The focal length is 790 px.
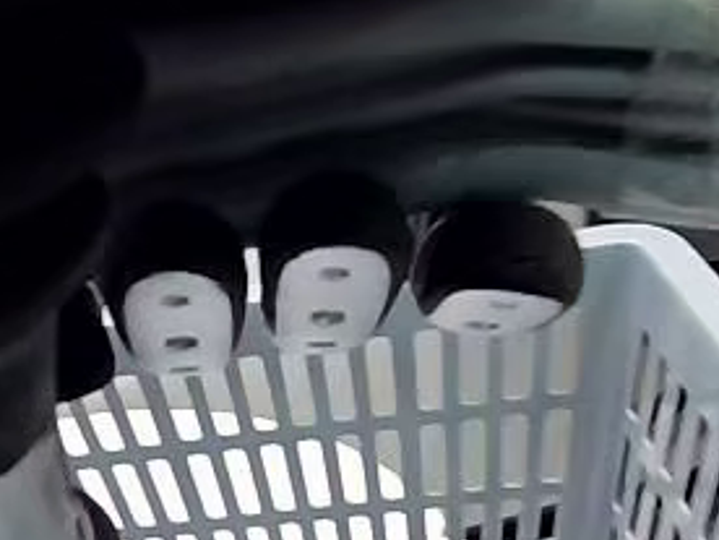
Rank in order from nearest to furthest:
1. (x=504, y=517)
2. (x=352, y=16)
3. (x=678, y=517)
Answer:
(x=352, y=16), (x=678, y=517), (x=504, y=517)

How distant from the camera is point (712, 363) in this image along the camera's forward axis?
20.6 centimetres

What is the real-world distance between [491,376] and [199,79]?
228mm

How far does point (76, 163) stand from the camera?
0.060 m

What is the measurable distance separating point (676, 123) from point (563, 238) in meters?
0.015

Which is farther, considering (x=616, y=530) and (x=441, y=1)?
(x=616, y=530)

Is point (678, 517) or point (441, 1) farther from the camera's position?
point (678, 517)

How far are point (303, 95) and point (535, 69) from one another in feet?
0.072

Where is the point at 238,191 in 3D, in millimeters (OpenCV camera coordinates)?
(-13, -9, 87)

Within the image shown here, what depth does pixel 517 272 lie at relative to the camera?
0.091 m

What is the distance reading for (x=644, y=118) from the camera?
90mm

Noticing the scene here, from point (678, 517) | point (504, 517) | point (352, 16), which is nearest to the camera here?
point (352, 16)

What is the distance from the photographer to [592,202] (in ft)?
0.324

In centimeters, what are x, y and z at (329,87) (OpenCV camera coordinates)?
(-0.3, -1.7, 8.0)

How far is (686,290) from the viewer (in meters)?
0.226

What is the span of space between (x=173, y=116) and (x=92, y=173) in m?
0.017

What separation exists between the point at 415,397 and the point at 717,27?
0.709 feet

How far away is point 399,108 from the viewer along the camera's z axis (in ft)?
0.274

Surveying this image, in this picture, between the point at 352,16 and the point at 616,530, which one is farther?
the point at 616,530

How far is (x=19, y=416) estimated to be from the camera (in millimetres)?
67

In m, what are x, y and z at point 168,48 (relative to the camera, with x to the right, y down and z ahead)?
(-0.017, -0.020, 0.073)

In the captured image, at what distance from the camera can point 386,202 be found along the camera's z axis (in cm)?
8.8
